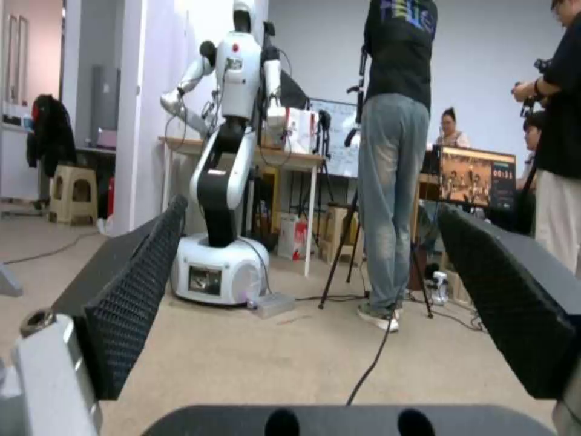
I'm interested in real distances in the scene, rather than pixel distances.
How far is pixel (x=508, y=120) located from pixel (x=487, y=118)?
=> 0.25 m.
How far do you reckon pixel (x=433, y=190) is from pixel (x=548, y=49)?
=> 2.82 m.
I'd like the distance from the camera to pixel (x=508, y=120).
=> 3.70 m.
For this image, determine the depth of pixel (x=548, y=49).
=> 3.65 m.
